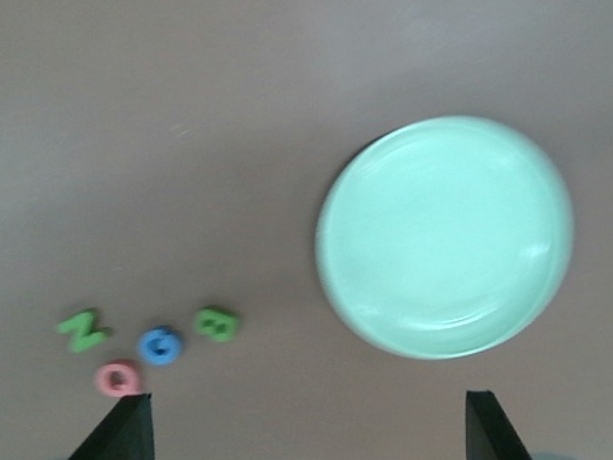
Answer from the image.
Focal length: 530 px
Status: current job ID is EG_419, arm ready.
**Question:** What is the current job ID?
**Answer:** EG_419

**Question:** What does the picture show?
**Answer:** A mint-green plate and four small colorful letter- or number-shaped pieces lie on a plain grey-brown surface, with dark gripper tips at the bottom edge.

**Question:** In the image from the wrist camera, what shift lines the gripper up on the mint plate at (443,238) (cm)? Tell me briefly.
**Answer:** 9.7 cm right and 0.2 cm up, roughly.

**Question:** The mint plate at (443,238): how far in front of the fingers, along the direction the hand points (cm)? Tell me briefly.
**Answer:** 28.3 cm forward.

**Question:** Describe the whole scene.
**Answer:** A round mint-green plate sits on the right side of a plain grey-brown surface. To the lower left are four small character-shaped pieces: two green, one blue and one pink. Two dark gripper tips show at the bottom edge.

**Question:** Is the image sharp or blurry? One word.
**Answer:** Blurry

